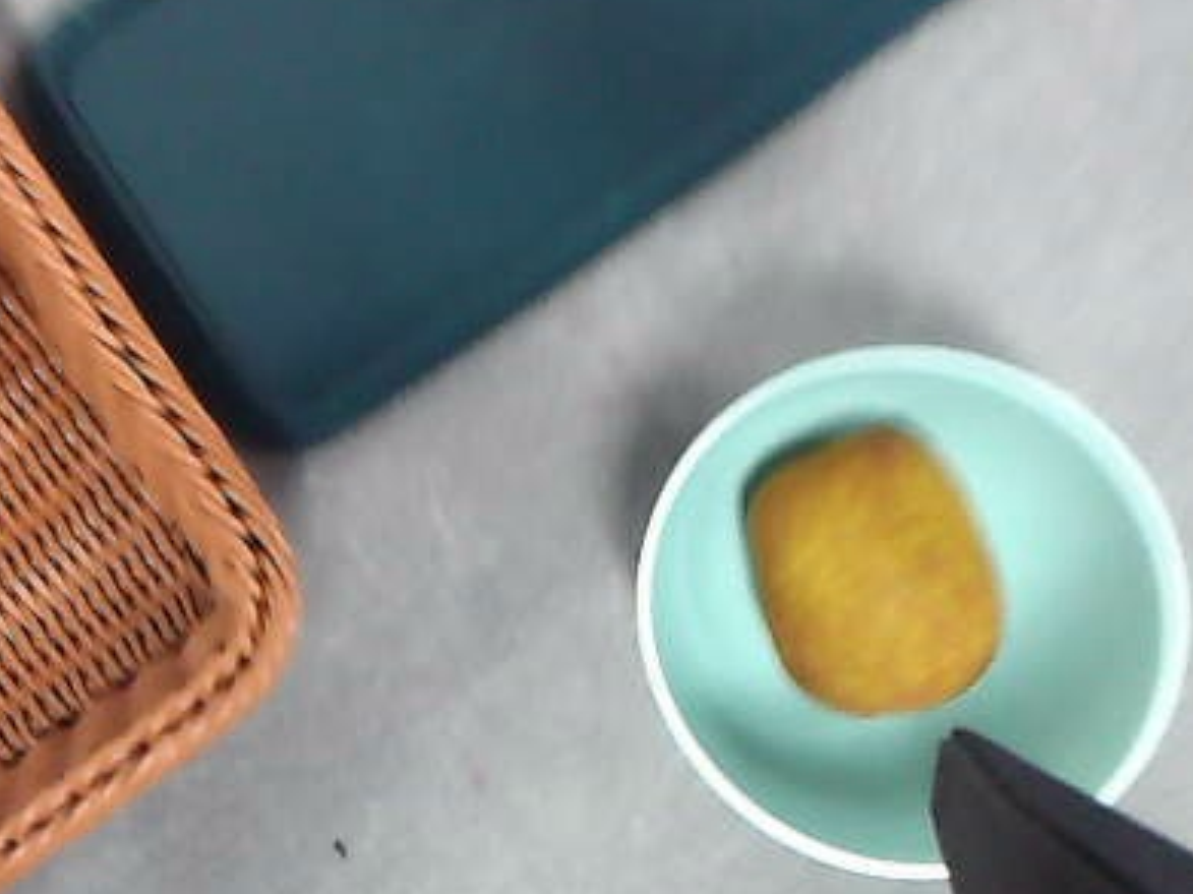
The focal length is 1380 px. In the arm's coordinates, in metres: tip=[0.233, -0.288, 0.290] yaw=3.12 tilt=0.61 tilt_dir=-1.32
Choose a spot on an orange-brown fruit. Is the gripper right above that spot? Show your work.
Orange-brown fruit: at (871, 572)
Where the gripper would land: (618, 767)
Gap right in the picture ≈ 0.064 m
Gap up in the picture ≈ 0.046 m
Picture right, in the arm's axes = (cos(yaw), sin(yaw)) = (cos(3.12), sin(3.12)) = (-1.000, 0.022)
Picture up, in the arm's axes = (-sin(yaw), cos(yaw)) = (-0.022, -1.000)
Move = gap right × picture right + gap up × picture up = 0.064 × (-1.000, 0.022) + 0.046 × (-0.022, -1.000) = (-0.065, -0.045) m
Goal = tip + move = (0.233, -0.288) + (-0.065, -0.045) = (0.168, -0.333) m
Distance to move = √((-0.065)² + (-0.045)²) = 0.079 m
Lined up (within 0.02 m)? 0.079 ≥ 0.02, so no
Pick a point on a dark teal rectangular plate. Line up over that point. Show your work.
Dark teal rectangular plate: at (529, 50)
Where the gripper would land: (618, 767)
Gap right in the picture ≈ -0.018 m
Gap up in the picture ≈ 0.207 m
Picture right, in the arm's axes = (cos(yaw), sin(yaw)) = (cos(3.12), sin(3.12)) = (-1.000, 0.022)
Picture up, in the arm's axes = (-sin(yaw), cos(yaw)) = (-0.022, -1.000)
Move = gap right × picture right + gap up × picture up = -0.018 × (-1.000, 0.022) + 0.207 × (-0.022, -1.000) = (0.013, -0.207) m
Goal = tip + move = (0.233, -0.288) + (0.013, -0.207) = (0.246, -0.495) m
Distance to move = √(0.013² + (-0.207)²) = 0.207 m
Already lined up (within 0.02 m)? 0.207 ≥ 0.02, so no
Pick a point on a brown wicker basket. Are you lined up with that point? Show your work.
Brown wicker basket: at (7, 596)
Where the gripper would land: (618, 767)
Gap right in the picture ≈ -0.177 m
Gap up in the picture ≈ 0.050 m
Picture right, in the arm's axes = (cos(yaw), sin(yaw)) = (cos(3.12), sin(3.12)) = (-1.000, 0.022)
Picture up, in the arm's axes = (-sin(yaw), cos(yaw)) = (-0.022, -1.000)
Move = gap right × picture right + gap up × picture up = -0.177 × (-1.000, 0.022) + 0.050 × (-0.022, -1.000) = (0.176, -0.054) m
Goal = tip + move = (0.233, -0.288) + (0.176, -0.054) = (0.409, -0.342) m
Distance to move = √(0.176² + (-0.054)²) = 0.184 m
Lined up (within 0.02 m)? 0.184 ≥ 0.02, so no
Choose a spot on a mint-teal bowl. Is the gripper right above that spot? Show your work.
Mint-teal bowl: at (1102, 514)
Where the gripper would land: (618, 767)
Gap right in the picture ≈ 0.121 m
Gap up in the picture ≈ 0.061 m
Picture right, in the arm's axes = (cos(yaw), sin(yaw)) = (cos(3.12), sin(3.12)) = (-1.000, 0.022)
Picture up, in the arm's axes = (-sin(yaw), cos(yaw)) = (-0.022, -1.000)
Move = gap right × picture right + gap up × picture up = 0.121 × (-1.000, 0.022) + 0.061 × (-0.022, -1.000) = (-0.122, -0.058) m
Goal = tip + move = (0.233, -0.288) + (-0.122, -0.058) = (0.111, -0.346) m
Distance to move = √((-0.122)² + (-0.058)²) = 0.135 m
Lined up (within 0.02 m)? 0.135 ≥ 0.02, so no
